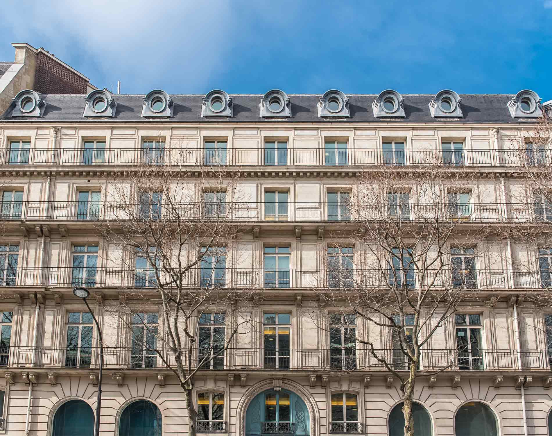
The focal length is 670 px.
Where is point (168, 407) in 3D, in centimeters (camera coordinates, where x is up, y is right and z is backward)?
(-766, -433, -2716)

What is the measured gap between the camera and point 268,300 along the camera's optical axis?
28359 mm

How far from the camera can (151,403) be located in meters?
27.3

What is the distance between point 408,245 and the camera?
29.1 meters

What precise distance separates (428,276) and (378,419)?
6.20 m

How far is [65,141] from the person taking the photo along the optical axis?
31.2 metres

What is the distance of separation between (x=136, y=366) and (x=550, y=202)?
17.2 m

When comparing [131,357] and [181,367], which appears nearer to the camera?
[181,367]

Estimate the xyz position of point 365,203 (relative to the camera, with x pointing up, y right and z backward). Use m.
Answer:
(0.58, 3.49, -26.23)

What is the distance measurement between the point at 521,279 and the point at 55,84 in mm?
26261

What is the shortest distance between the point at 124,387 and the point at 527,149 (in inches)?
731

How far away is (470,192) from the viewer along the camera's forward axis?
29984mm

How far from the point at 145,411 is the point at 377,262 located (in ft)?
36.7

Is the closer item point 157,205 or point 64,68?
point 157,205

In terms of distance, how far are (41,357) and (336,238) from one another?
13.3 metres

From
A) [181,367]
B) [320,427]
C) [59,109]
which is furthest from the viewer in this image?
[59,109]

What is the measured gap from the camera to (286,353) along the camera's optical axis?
28.0 metres

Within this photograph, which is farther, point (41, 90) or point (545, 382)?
point (41, 90)

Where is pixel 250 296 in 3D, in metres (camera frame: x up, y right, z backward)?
(-3.29, -1.05, -28.11)

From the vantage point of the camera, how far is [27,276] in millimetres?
28812

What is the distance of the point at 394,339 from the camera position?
2808cm

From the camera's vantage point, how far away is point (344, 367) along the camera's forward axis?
27.6m

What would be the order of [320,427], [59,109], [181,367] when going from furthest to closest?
1. [59,109]
2. [320,427]
3. [181,367]
